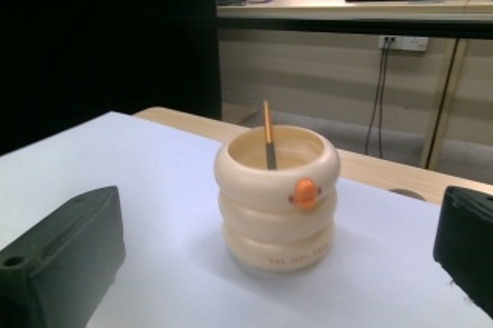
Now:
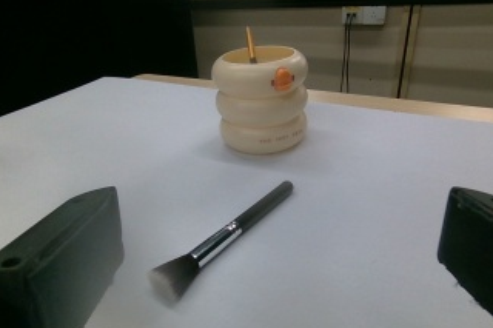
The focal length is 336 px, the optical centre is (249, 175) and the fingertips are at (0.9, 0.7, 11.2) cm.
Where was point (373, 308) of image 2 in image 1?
out of view
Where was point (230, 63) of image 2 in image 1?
[237, 163]
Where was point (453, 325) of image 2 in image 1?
out of view
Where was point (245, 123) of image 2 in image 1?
[253, 236]
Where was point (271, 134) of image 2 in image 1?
[286, 253]
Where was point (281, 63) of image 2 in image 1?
[304, 170]
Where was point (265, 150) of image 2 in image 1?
[278, 268]
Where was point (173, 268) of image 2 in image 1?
out of view
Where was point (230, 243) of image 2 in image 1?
out of view
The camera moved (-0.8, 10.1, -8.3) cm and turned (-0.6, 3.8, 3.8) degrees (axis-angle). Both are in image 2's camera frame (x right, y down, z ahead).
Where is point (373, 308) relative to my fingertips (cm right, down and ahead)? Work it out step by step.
Match in image 1: out of view, so can't triangulate
Estimated depth ≈ 20.0 cm
Right of the camera = (x − centre x) × depth / focal length = (373 − 249) × 20.0 / 336 = 7.4 cm
Down from the camera = (y − centre y) × depth / focal length = (308 − 175) × 20.0 / 336 = 7.9 cm
Offset = (right, down, depth) − fingertips = (7.4, 7.9, 20.0) − (0.9, 0.7, 11.2) = (6.5, 7.2, 8.8) cm
If I closed now, would that point be between the fingertips? no
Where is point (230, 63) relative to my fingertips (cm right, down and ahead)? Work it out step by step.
Match in image 1: (237, 163)
Lens distortion: small
Corrected for the turn = (237, 163) rotated by (0.6, -3.8, -3.8) degrees = (214, 161)
Disparity in y = 161 − 63 = 98 px
Pixels from centre = 161 − 175 = -14 px
Depth = (focal length × move down − pixels from centre × move ahead) / disparity = (336 × 10.1 − (-14) × (-8.3)) / 98 = (3393.6 − 116.2) / 98 = 3277.4 / 98 = 33.4 cm
Right of the camera = (x − centre x) × depth / focal length = (230 − 249) × 33.4 / 336 = -1.9 cm
Down from the camera = (y − centre y) × depth / focal length = (63 − 175) × 33.4 / 336 = -11.1 cm
Offset = (right, down, depth) − fingertips = (-1.9, -11.1, 33.4) − (0.9, 0.7, 11.2) = (-2.8, -11.8, 22.2) cm
If I closed now, would that point be between the fingertips? no
